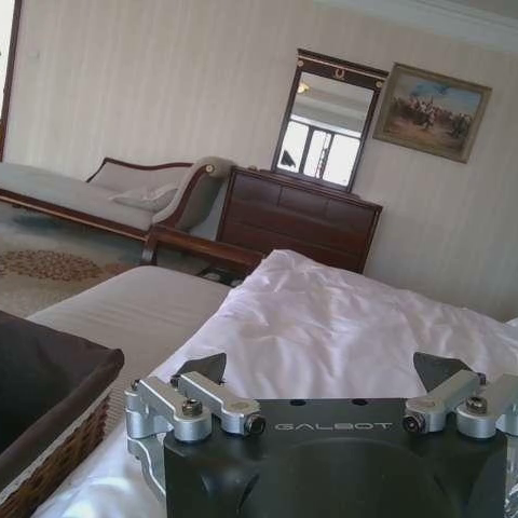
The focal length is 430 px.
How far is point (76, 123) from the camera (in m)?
3.485
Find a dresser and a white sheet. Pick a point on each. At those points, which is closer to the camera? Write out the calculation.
Dresser: at (275, 210), depth ~ 309.2 cm
White sheet: at (309, 329), depth ~ 94.0 cm
Comparison: 94.0 < 309.2
Closer to the camera: white sheet
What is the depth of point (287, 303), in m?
1.048
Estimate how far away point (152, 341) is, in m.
1.057
